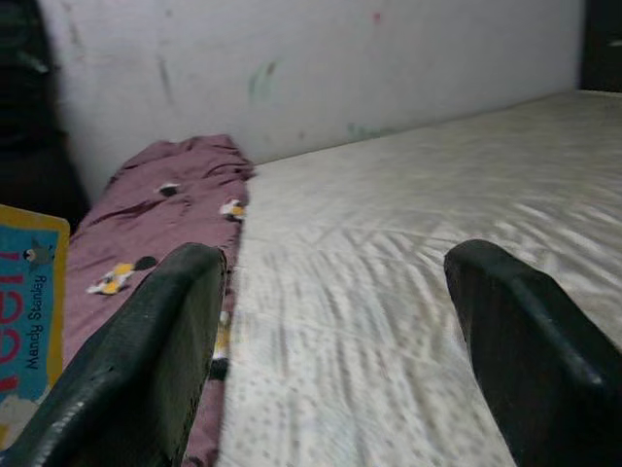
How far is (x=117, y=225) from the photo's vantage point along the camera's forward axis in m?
1.015

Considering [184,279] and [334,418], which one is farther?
[334,418]

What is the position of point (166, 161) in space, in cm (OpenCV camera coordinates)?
(-46.0, -21.9, 125.3)

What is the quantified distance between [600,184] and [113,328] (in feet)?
2.968

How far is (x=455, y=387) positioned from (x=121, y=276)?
63.6 centimetres

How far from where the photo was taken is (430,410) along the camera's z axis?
0.395m

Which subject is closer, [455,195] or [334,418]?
[334,418]

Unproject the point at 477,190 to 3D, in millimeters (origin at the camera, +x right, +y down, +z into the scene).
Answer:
(353, -86, 835)

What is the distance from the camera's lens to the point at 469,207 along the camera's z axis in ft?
2.522

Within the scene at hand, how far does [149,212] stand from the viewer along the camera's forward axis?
1043 millimetres

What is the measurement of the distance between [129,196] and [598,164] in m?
1.161

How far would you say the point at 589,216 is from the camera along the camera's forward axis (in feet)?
2.148

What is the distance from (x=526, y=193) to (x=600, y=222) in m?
0.166

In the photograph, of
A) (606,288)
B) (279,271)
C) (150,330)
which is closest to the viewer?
(150,330)

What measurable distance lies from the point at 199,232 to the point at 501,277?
2.785 ft

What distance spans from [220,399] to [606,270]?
52.2cm

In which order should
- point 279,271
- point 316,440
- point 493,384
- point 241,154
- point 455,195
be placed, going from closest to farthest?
point 493,384 < point 316,440 < point 279,271 < point 455,195 < point 241,154

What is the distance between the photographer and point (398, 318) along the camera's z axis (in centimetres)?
52.6

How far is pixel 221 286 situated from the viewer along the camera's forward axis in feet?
0.330

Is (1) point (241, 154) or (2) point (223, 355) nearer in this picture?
(2) point (223, 355)

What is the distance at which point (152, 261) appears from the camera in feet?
2.622

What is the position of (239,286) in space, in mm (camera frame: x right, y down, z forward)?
(-124, 96, 685)

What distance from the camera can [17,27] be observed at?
1.145 meters
